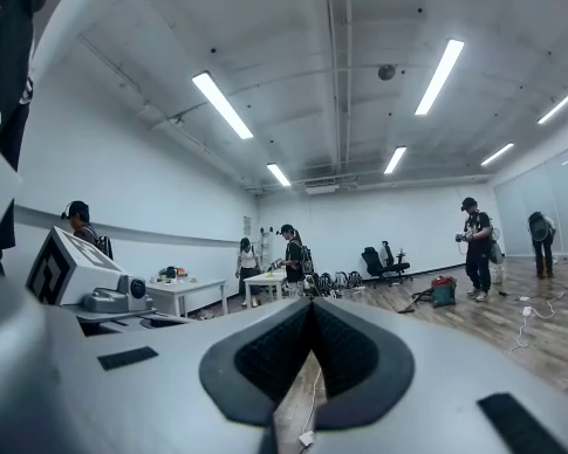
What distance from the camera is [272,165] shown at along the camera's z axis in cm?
350.9

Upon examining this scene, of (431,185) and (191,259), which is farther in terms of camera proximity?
(431,185)

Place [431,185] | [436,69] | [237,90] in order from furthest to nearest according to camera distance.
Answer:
[431,185]
[237,90]
[436,69]

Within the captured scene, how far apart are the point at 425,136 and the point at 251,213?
5.515 meters

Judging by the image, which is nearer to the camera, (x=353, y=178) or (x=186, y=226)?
(x=186, y=226)

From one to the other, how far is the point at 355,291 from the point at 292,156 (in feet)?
12.291

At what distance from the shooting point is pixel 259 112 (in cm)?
275.5

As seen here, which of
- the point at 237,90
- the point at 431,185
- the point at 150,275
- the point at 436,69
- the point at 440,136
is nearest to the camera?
the point at 436,69

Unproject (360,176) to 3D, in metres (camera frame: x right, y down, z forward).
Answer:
(2.186, -1.468, 4.668)

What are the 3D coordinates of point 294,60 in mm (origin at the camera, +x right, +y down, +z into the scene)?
(62, -2136, 1722)

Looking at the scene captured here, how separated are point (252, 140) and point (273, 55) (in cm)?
196.2

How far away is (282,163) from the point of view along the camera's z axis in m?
4.477

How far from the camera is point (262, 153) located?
403.0 centimetres

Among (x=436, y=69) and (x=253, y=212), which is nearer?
(x=436, y=69)

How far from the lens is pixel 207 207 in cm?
392.1

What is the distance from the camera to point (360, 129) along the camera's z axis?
323.7 centimetres

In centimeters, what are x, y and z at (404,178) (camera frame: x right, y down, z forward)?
(342.7, -136.1, 422.3)

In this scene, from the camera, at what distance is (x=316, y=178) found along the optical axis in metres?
4.565

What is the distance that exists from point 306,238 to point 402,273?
10.166 ft

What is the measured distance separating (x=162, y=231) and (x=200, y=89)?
2.274m

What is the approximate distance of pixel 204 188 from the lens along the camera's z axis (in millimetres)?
3810

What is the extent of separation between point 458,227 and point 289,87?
5.931m

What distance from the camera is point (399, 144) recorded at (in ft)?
11.870
